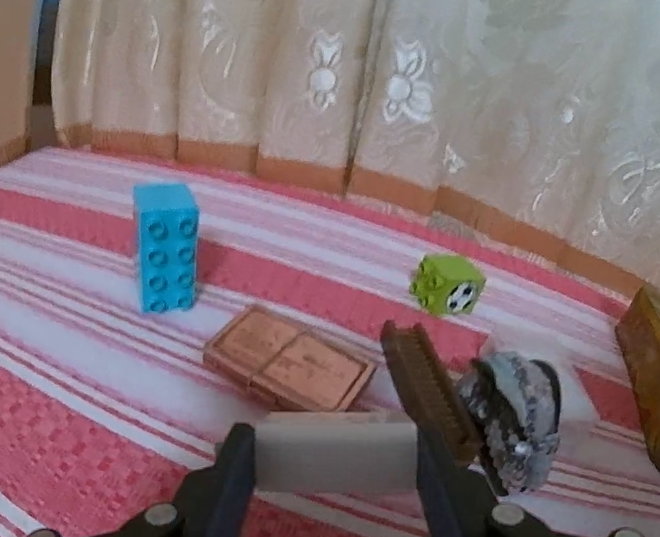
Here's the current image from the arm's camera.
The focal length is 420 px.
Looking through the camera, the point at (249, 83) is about 15.4 inches away.
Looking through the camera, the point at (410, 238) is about 15.2 inches away.
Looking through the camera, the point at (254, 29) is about 14.3 inches away.
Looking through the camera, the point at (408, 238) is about 15.2 inches away.
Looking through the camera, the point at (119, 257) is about 10.4 inches away.
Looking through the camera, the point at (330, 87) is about 14.7 inches away.
